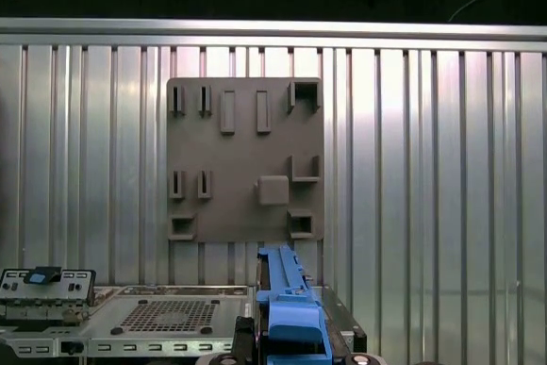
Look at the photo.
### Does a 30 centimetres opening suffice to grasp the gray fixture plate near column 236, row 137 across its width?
yes

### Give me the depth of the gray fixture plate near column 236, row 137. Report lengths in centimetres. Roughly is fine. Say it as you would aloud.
forty-nine centimetres

